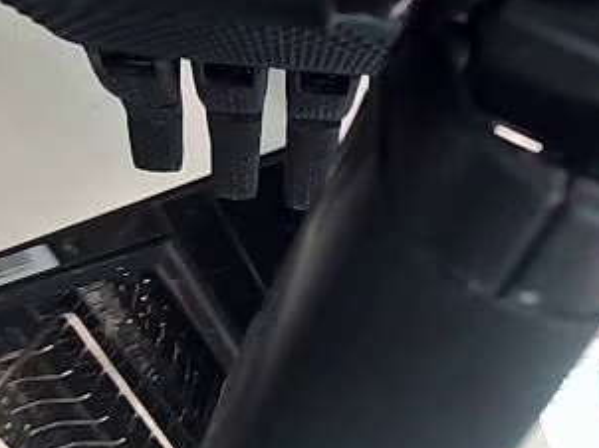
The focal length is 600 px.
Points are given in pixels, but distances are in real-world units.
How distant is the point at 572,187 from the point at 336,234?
24mm

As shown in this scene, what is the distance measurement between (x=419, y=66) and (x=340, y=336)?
0.029 meters

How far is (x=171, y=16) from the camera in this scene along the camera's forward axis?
6.9 centimetres

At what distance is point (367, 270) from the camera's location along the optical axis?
61 millimetres

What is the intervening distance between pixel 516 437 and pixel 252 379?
0.033 meters

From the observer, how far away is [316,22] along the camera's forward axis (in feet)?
0.206

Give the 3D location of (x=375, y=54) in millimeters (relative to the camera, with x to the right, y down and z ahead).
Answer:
(9, -21, 74)

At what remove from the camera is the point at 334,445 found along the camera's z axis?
0.232ft

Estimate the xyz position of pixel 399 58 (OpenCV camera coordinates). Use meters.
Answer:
(0.010, -0.017, 0.061)

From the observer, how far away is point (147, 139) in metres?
0.146

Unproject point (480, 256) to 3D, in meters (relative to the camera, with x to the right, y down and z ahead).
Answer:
(0.017, 0.003, 0.055)

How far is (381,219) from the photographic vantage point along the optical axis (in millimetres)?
59

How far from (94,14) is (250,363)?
0.047 metres

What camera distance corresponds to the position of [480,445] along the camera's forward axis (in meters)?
0.069

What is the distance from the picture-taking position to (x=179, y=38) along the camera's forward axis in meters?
0.077

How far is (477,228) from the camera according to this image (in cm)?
5.4

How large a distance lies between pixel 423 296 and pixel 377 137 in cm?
1.7
